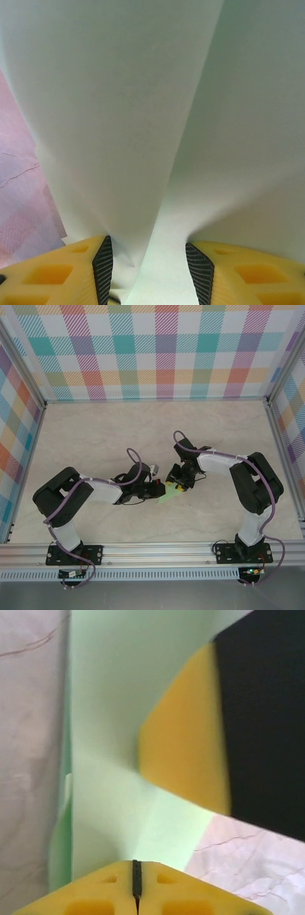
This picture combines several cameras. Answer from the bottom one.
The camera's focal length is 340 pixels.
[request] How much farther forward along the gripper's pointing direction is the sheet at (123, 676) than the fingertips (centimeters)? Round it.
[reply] 4
